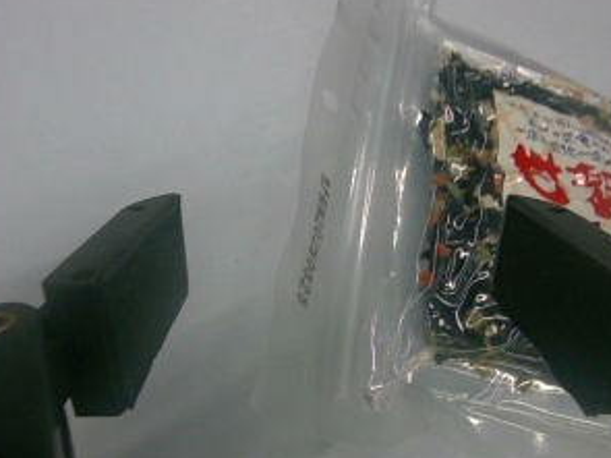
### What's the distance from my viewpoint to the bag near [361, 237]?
The depth is 0.150 meters.

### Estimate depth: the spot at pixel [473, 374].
0.135 meters.

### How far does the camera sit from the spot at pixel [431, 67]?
About 0.212 meters from the camera.

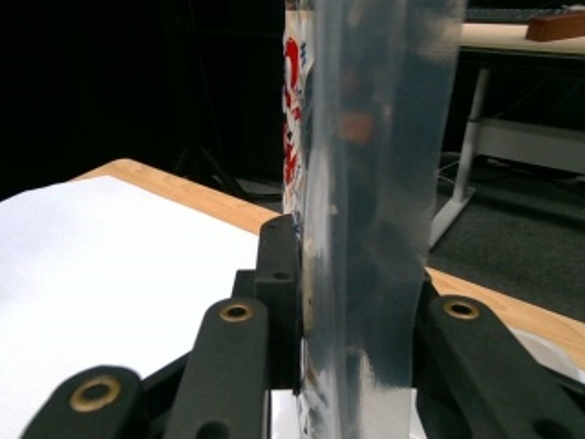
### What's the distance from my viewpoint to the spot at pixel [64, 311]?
The depth is 0.401 meters.

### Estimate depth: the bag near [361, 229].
0.062 meters.

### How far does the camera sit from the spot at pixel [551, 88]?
About 1.473 meters from the camera.

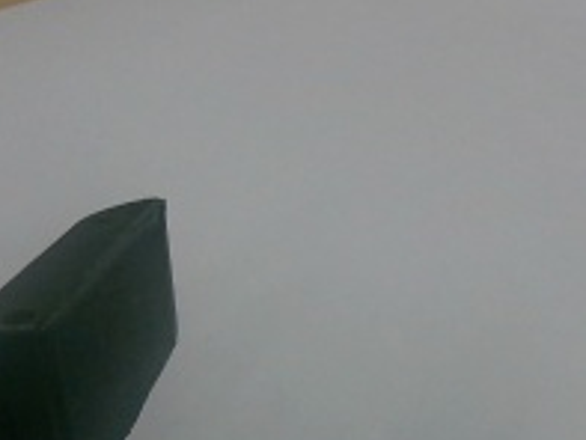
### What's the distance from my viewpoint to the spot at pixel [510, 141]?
The depth is 0.264 meters.

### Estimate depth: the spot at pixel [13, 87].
0.293 meters.

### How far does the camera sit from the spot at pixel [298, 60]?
About 0.312 meters from the camera.

